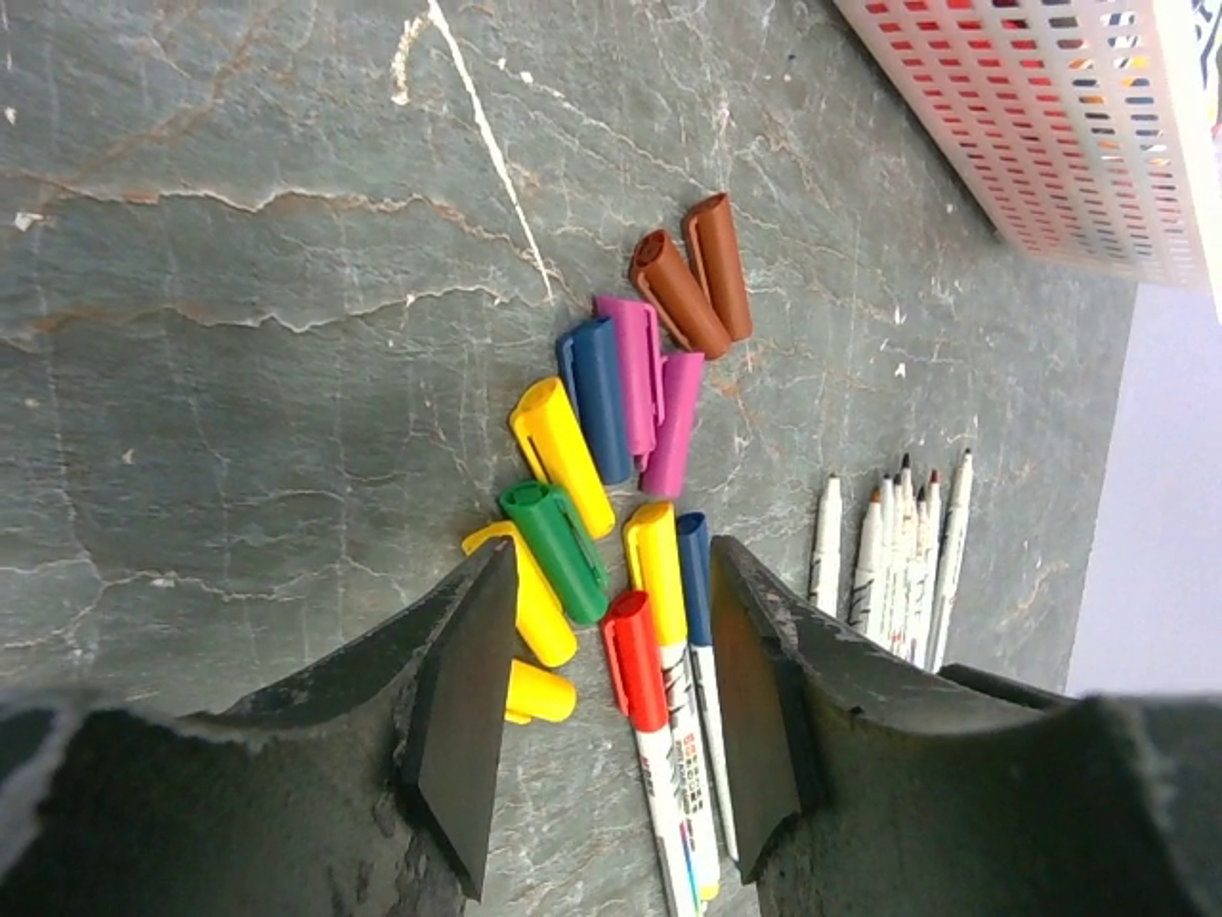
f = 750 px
Operator: Who is nearer to the camera, the blue cap at pixel <690, 526> or the yellow pen cap at pixel <545, 428>?
Robot: the yellow pen cap
Operator: Could you work out the distance between the blue cap at pixel <690, 526> and the yellow pen cap at pixel <545, 428>?
Robot: 66 millimeters
Operator: I need the width of the yellow pen cap at pixel <545, 428>.
Robot: 14 millimeters
Operator: The yellow pen cap at pixel <545, 428> — real length?
Robot: 41 millimeters
